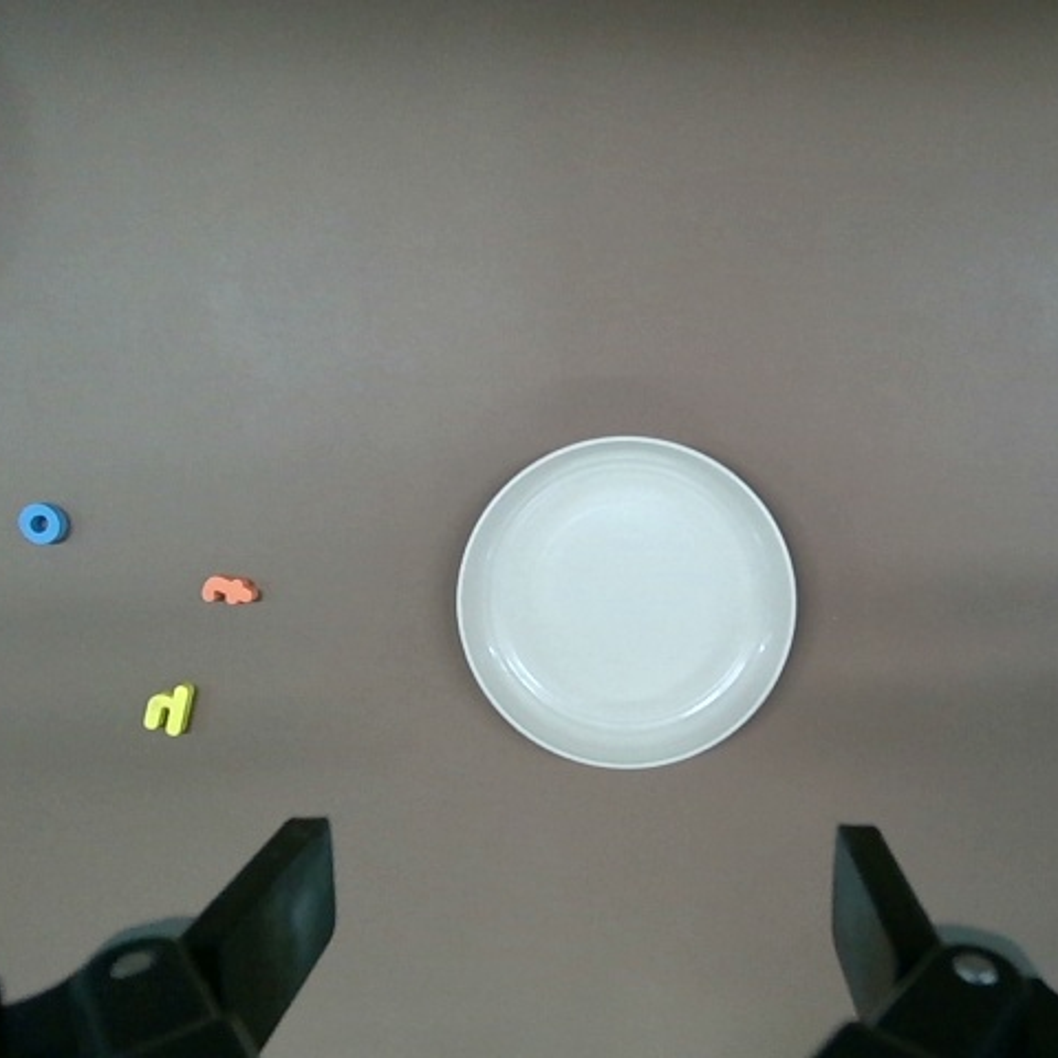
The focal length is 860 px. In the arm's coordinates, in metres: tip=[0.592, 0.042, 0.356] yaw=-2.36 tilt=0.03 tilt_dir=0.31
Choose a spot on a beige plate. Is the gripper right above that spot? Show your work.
Beige plate: pixel (624, 602)
Going straight down, the gripper lands at: (641, 572)
Gap right in the picture ~ -0.011 m
Gap up in the picture ~ -0.018 m
Picture right, in the arm's axes = (cos(yaw), sin(yaw)) = (cos(-2.36), sin(-2.36)) = (-0.710, -0.704)
Picture up, in the arm's axes = (-sin(yaw), cos(yaw)) = (0.704, -0.710)
Move = gap right * picture right + gap up * picture up = -0.011 * (-0.710, -0.704) + (-0.018) * (0.704, -0.710) = (-0.005, 0.021) m
New position = tip + move = (0.592, 0.042) + (-0.005, 0.021) = (0.587, 0.063) m
Length of the move = sqrt((-0.005)**2 + 0.021**2) = 0.022 m
Lined up (within 0.02 m)? 0.022 >= 0.02, so no
